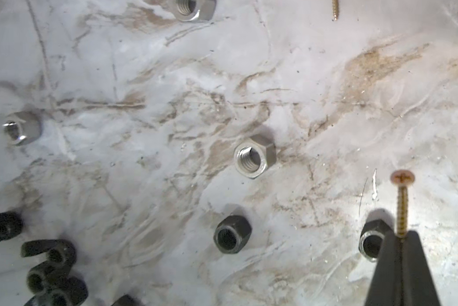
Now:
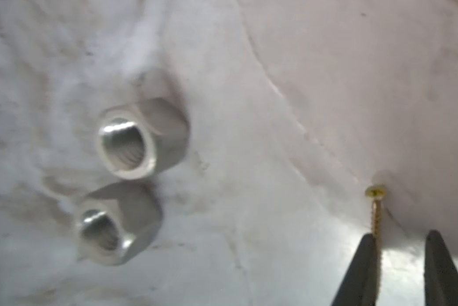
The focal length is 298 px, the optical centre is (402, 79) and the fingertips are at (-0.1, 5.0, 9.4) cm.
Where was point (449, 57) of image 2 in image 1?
out of view
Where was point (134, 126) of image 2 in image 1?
out of view
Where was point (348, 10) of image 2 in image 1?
out of view
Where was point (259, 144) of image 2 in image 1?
out of view
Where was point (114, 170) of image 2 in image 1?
out of view
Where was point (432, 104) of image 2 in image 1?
out of view
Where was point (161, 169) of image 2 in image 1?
out of view
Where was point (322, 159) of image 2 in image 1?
out of view
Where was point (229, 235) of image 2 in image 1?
[254, 4]
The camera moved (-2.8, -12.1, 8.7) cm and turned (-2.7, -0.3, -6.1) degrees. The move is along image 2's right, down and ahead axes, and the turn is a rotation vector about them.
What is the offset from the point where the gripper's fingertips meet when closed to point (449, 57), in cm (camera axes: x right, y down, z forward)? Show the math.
Same point in image 1: out of view, so can't triangulate
Depth ≈ 9.0 cm
Right of the camera = (x - centre x) * depth / focal length = (449 - 402) * 9.0 / 298 = 1.4 cm
Down from the camera = (y - centre y) * depth / focal length = (57 - 79) * 9.0 / 298 = -0.7 cm
From the fingertips = (right, down, depth) - fingertips = (1.4, -0.7, 9.0) - (-0.1, 5.0, 9.4) = (1.5, -5.7, -0.4) cm
Is that point where the fingertips would close? no
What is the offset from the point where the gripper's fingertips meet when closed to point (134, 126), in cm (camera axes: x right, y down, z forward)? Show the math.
Same point in image 1: out of view, so can't triangulate
Depth ≈ 10.2 cm
Right of the camera = (x - centre x) * depth / focal length = (134 - 402) * 10.2 / 298 = -9.2 cm
Down from the camera = (y - centre y) * depth / focal length = (126 - 79) * 10.2 / 298 = 1.6 cm
From the fingertips = (right, down, depth) - fingertips = (-9.2, 1.6, 10.2) - (-0.1, 5.0, 9.4) = (-9.1, -3.4, 0.8) cm
Is that point where the fingertips would close? no
